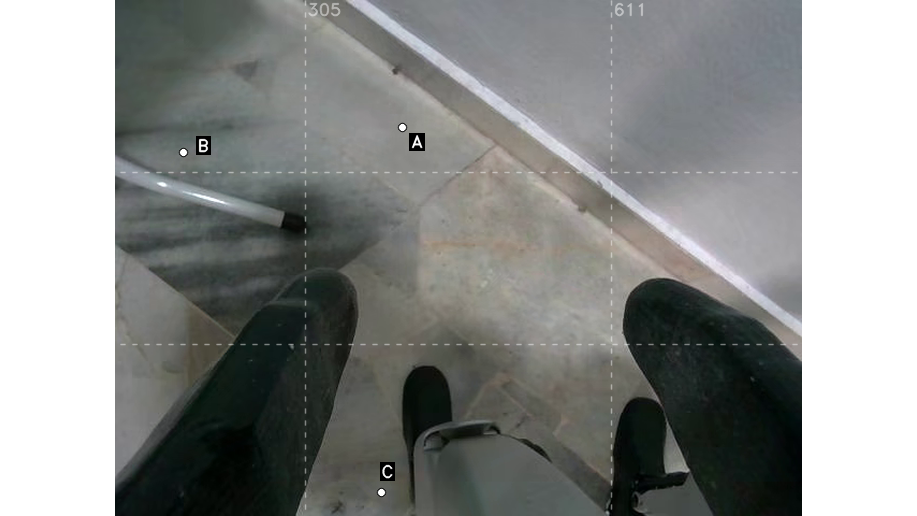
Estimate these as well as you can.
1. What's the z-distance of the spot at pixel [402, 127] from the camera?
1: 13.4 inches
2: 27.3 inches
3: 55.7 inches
2: 27.3 inches
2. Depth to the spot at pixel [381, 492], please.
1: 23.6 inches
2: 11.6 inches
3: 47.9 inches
1: 23.6 inches
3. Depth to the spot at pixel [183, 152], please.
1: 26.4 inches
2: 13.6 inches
1: 26.4 inches
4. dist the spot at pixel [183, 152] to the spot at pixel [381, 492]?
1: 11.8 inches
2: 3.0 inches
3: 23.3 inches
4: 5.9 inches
3: 23.3 inches
